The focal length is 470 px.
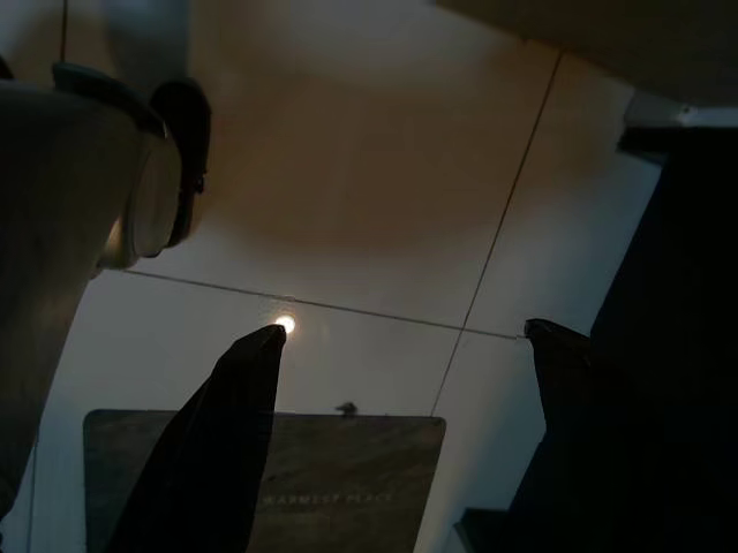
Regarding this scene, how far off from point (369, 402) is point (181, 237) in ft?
1.275

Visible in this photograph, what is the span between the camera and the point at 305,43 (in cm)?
54.4

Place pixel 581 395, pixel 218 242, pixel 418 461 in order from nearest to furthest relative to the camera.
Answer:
pixel 581 395 → pixel 218 242 → pixel 418 461

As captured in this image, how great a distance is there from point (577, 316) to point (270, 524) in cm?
63.9

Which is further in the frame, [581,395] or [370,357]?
[370,357]

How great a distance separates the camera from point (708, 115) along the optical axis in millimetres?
552

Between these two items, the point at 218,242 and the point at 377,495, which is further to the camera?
the point at 377,495

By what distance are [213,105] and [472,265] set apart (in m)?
0.424

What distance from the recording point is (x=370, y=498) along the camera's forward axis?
2.697 feet

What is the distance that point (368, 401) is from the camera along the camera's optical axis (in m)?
0.754

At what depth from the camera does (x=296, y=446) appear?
2.468ft

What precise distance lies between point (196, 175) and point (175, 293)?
0.556ft

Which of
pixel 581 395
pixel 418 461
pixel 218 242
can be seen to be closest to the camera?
pixel 581 395

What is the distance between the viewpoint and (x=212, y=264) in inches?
24.43

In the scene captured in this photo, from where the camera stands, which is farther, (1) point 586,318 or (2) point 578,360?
(1) point 586,318

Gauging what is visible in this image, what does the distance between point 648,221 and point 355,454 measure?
60.7 centimetres

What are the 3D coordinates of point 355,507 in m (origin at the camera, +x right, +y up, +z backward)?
(-0.027, -0.427, -0.821)

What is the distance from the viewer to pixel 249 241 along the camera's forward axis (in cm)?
62.0

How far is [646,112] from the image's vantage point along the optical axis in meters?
0.627

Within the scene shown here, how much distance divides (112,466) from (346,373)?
37.9cm

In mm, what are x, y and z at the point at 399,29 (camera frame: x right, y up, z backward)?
(35, 288, -559)

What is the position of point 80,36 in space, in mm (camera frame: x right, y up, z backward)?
(-313, 249, -497)

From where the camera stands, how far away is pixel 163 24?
0.507 meters
